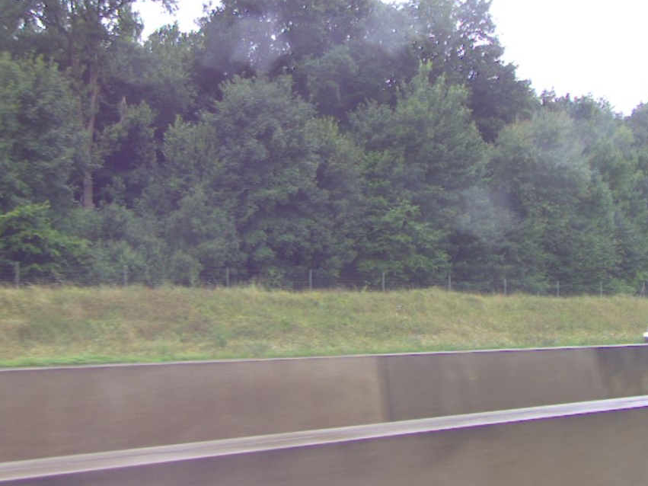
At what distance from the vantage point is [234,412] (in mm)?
6019

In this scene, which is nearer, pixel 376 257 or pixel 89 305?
pixel 89 305

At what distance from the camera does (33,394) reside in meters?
4.93

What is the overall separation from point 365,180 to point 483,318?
1714 cm

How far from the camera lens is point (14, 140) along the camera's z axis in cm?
3814

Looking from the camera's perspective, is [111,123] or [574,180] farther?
[574,180]

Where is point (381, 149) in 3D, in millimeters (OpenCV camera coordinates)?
(3779, -6295, 55138)

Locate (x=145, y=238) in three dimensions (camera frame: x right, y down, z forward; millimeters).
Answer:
(-10520, -310, 43428)

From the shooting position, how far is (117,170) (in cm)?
5921

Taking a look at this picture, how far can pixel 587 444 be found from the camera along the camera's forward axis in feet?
12.8

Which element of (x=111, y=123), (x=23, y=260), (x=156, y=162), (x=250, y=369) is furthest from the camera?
(x=156, y=162)

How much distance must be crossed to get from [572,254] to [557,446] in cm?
6603

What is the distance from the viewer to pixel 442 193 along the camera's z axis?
5710 centimetres

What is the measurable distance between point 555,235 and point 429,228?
16.0 m

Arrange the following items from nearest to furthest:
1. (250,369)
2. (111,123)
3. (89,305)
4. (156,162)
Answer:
(250,369) < (89,305) < (111,123) < (156,162)

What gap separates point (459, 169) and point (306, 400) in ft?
174

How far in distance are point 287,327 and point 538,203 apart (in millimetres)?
37376

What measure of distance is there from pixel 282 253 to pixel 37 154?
58.9 ft

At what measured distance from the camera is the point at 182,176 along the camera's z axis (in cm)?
4748

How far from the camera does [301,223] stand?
48818mm

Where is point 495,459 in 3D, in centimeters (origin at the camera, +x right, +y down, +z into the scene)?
(75, 93, 350)

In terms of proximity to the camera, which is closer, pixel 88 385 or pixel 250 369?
pixel 88 385

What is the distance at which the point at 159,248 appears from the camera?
141ft
